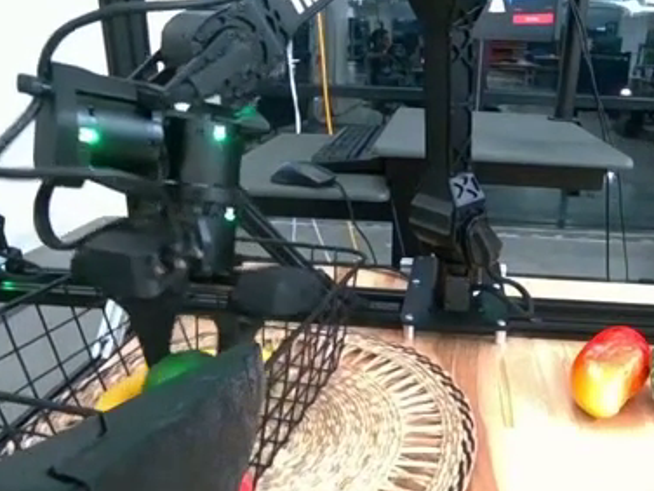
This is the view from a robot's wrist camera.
[request] Is it the surface at (x=468, y=356) or the surface at (x=606, y=82) that's farther from the camera? Reply in plain English.
[reply] Of the surface at (x=468, y=356) and the surface at (x=606, y=82), the more remote from the camera is the surface at (x=606, y=82).
[request] What distance is the surface at (x=574, y=235) from the camera at, in mm? Reply in plain English.
[reply] Looking through the camera, the surface at (x=574, y=235) is about 3395 mm away.
[request] Can you tell how far the surface at (x=308, y=389) is from the camera, in mm? Reply in plain English.
[reply] The depth of the surface at (x=308, y=389) is 527 mm.
[request] What distance is the surface at (x=385, y=18) from the camera at, in mm? Reply in plain English.
[reply] Relative to the camera, the surface at (x=385, y=18) sits at a depth of 3510 mm.
[request] Tell me the distance between the camera and the surface at (x=571, y=188). [mm] Reply in plain English.
[reply] The surface at (x=571, y=188) appears at a camera distance of 936 mm.
[request] what is distance of the surface at (x=583, y=396) to the camera
[mm] Reply in plain English.
[reply] The camera sees the surface at (x=583, y=396) at a depth of 478 mm.
